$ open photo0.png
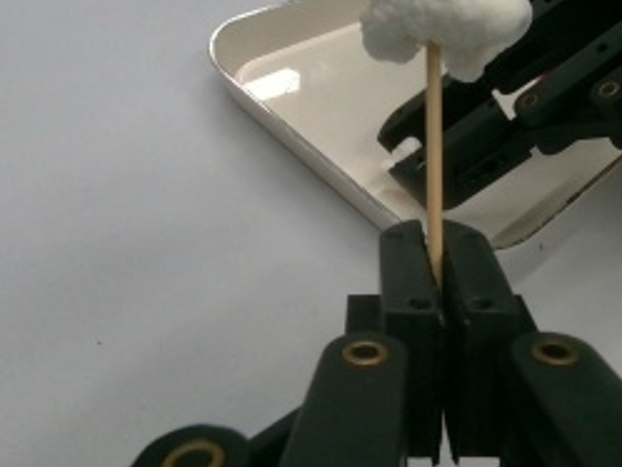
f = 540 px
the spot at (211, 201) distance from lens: 18.8 cm
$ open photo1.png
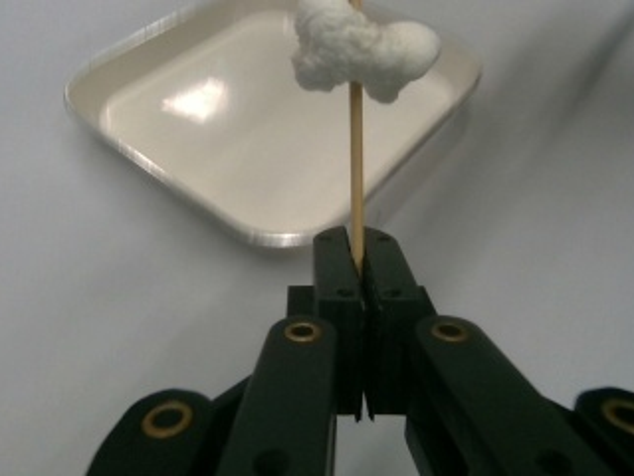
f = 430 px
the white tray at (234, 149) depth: 19.0 cm
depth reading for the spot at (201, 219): 16.9 cm
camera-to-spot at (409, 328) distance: 7.7 cm
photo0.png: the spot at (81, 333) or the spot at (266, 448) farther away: the spot at (81, 333)
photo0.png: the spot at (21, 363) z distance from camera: 14.8 cm
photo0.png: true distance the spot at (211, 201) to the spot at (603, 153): 16.0 cm
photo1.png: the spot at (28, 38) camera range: 24.6 cm
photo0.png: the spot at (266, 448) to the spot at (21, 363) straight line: 10.9 cm
